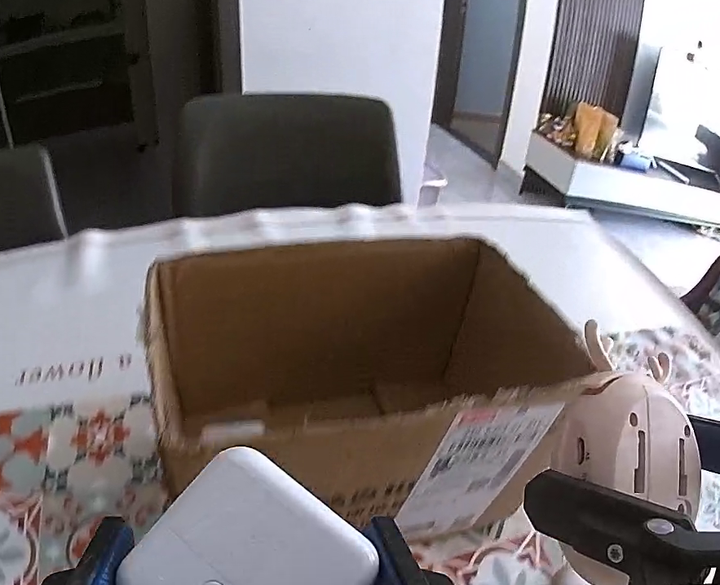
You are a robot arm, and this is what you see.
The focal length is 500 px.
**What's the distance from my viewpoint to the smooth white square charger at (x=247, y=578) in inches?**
Somewhere near 3.3 inches.

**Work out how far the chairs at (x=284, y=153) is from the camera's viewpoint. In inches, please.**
Its depth is about 31.7 inches.

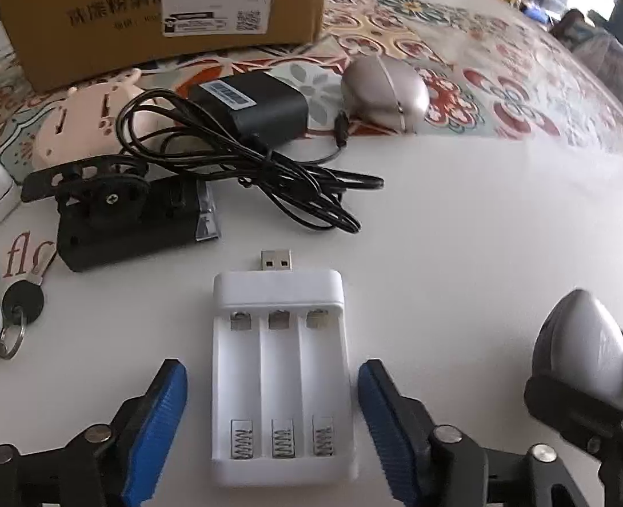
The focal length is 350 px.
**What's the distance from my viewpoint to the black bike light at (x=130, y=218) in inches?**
Somewhere near 4.8 inches.

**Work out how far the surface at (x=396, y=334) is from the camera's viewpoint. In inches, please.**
Its depth is about 5.3 inches.

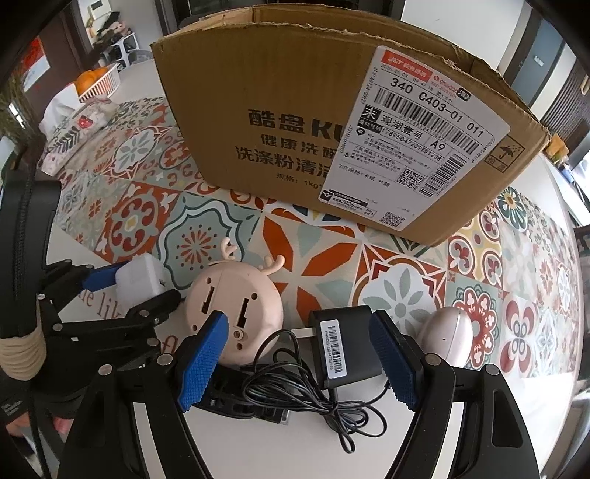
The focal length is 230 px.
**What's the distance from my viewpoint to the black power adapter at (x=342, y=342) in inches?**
Somewhere near 5.3 inches.

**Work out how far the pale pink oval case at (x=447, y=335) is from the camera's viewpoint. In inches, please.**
Its depth is about 5.4 inches.

